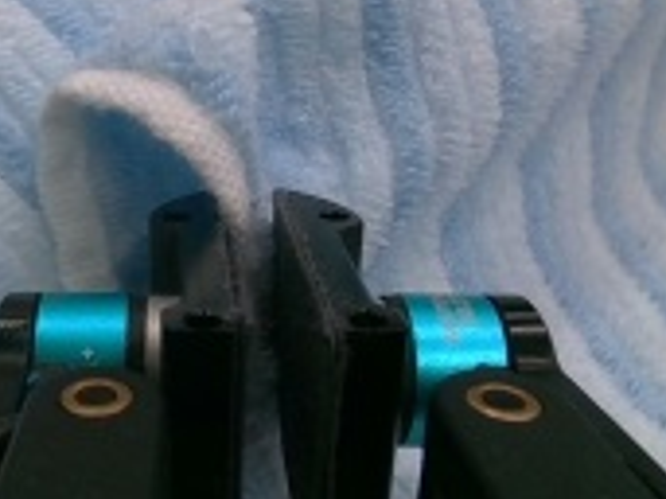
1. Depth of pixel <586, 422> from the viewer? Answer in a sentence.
It's about 7.5 cm away.
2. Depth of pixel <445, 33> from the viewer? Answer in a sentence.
It's about 12.8 cm away.
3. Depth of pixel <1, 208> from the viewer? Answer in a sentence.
It's about 10.0 cm away.
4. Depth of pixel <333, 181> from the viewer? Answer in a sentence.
It's about 11.9 cm away.
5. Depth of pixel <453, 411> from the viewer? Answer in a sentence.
It's about 7.5 cm away.
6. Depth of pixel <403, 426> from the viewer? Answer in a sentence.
It's about 8.5 cm away.
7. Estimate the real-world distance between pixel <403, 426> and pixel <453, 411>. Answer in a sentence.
My estimate is 1.1 cm.
